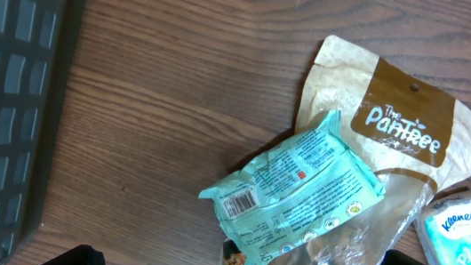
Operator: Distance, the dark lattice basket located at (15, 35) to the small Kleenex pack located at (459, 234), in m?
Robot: Roughly 0.346m.
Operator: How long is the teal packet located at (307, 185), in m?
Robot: That's around 0.115m.
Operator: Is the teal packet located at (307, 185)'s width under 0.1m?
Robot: Yes.
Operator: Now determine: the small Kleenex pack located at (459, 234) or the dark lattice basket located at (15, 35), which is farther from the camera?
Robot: The farther one is the small Kleenex pack.
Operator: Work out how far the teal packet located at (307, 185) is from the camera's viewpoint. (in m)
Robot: The camera is 0.213m from the teal packet located at (307, 185).
